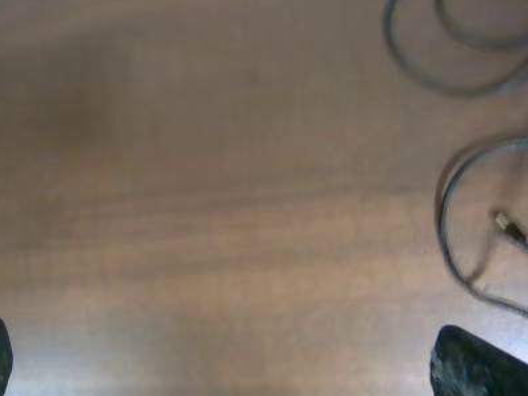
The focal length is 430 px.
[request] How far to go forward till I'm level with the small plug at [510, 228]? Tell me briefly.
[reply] Approximately 29.2 centimeters.
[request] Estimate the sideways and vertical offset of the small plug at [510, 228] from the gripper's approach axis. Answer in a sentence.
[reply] The gripper should go 27.1 centimeters to the right and 13.2 centimeters down.
